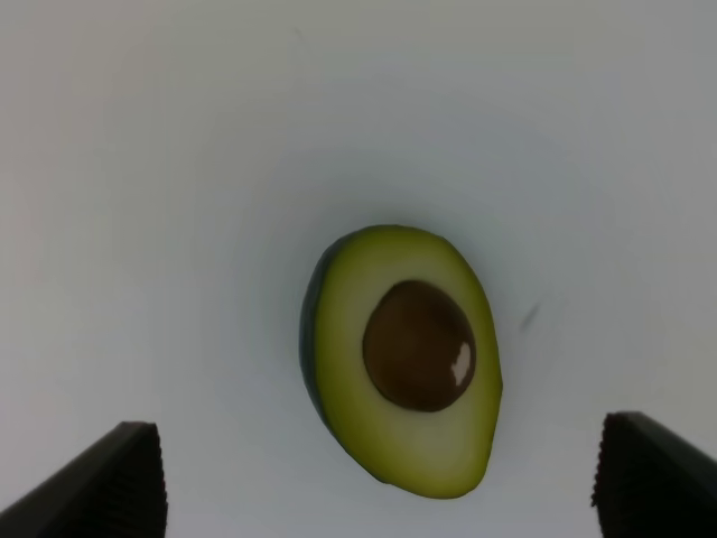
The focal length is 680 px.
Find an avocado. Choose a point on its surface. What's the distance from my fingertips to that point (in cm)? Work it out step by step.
Where the fingertips would meet: pixel (383, 439), depth ≈ 12.4 cm
Avocado: pixel (403, 359), depth ≈ 19.6 cm
Forward = object depth - fingertip depth = 19.6 - 12.4 = 7.2 cm
Right of the fingertips ≈ 0.8 cm
Down from the fingertips ≈ -0.5 cm
Straight-line distance = √(forward² + right² + down²) = √(7.2² + 0.8² + (-0.5)²) = 7.3 cm
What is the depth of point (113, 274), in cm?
22.7
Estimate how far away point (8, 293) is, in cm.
22.2
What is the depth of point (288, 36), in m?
0.229
